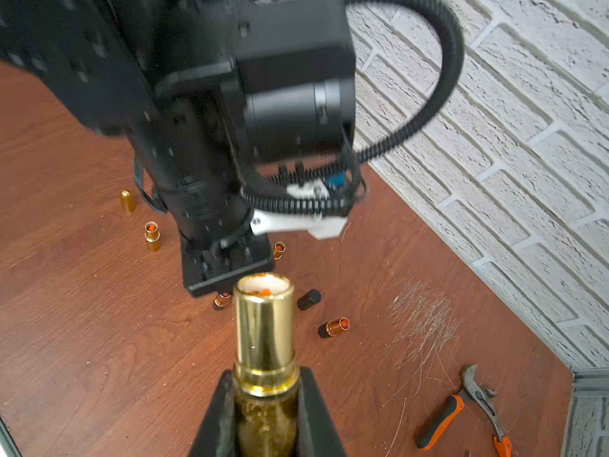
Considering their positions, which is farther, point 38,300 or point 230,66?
point 38,300

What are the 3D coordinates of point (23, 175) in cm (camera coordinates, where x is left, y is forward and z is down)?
(41.0, 36.7, -7.2)

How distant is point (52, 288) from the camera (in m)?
0.330

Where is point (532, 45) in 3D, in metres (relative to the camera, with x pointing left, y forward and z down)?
(-0.325, 0.447, -0.246)

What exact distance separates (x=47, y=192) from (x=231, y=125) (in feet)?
1.369

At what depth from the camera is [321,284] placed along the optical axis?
1.602 ft

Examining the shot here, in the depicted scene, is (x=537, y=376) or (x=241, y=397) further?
(x=537, y=376)

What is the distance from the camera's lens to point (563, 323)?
2.039 feet

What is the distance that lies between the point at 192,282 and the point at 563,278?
26.54 inches

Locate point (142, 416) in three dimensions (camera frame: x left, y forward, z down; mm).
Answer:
(195, 318, 210)

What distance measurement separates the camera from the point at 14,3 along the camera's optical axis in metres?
0.080

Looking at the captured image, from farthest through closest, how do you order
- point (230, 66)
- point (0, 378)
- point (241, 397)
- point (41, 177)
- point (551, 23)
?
point (551, 23), point (41, 177), point (0, 378), point (230, 66), point (241, 397)

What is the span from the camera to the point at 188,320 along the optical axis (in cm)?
38.0

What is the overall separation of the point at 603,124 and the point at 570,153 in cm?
4.8

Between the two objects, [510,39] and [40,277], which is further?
[510,39]

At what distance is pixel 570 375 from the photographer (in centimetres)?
61.8

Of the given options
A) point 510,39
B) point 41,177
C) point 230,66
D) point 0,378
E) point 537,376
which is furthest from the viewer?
point 537,376

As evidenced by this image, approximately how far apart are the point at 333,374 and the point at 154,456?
251 mm

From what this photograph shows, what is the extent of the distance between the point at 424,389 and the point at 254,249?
1.383 feet

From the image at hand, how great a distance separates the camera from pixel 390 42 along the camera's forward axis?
55.3 centimetres

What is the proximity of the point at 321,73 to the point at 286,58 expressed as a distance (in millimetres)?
18

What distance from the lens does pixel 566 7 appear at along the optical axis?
1.345 feet

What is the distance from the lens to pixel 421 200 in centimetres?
67.2
